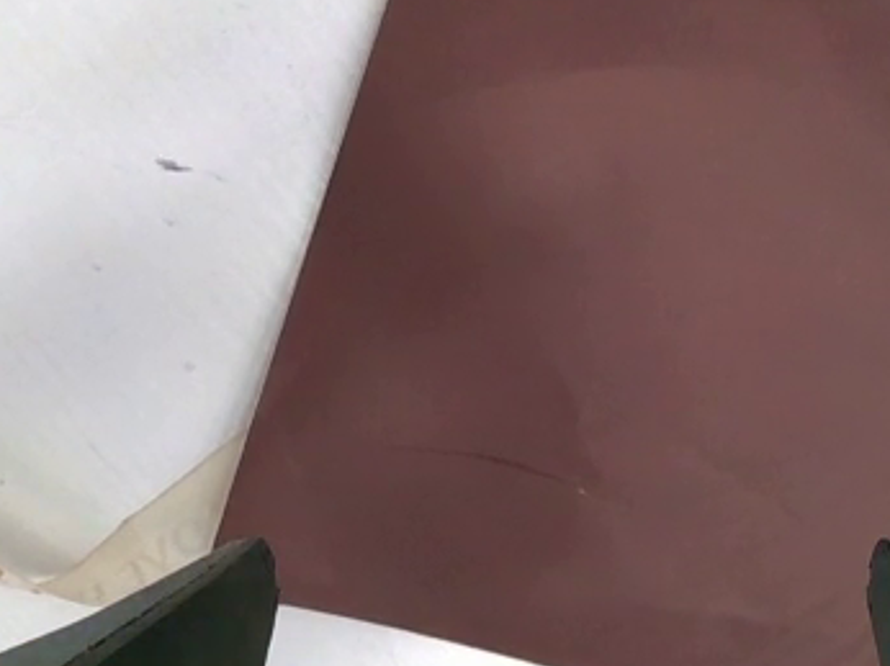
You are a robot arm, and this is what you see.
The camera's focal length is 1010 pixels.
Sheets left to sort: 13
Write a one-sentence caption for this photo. A gripper hovers over a reddish-brown sheet beside a scuffed white surface.
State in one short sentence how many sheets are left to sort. There are 13 sheets left to sort.
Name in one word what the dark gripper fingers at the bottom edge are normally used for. Grasping
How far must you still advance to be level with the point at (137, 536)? 7cm
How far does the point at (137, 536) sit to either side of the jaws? left: 12cm
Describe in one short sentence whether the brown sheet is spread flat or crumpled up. The brown sheet is spread out flat.
